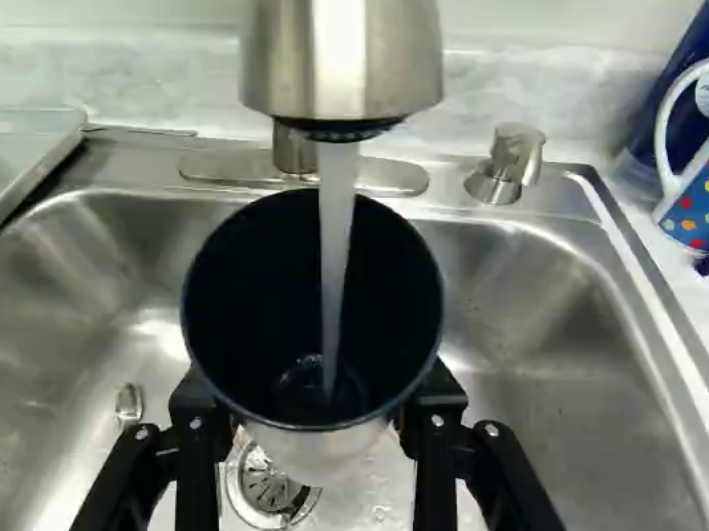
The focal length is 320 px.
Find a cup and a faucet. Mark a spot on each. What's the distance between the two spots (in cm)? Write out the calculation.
Cup: at (252, 294), depth ≈ 13.8 cm
Faucet: at (515, 161), depth ≈ 27.4 cm
Offset across the image ≈ 23.1 cm
Depth offset = 27.4 - 13.8 = 13.6 cm
Straight-line distance = √(offset across the image² + depth offset²) = √(23.1² + 13.6²) = 26.8 cm
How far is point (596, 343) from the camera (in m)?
0.249
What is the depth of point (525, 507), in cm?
9.2
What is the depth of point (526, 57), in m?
0.302
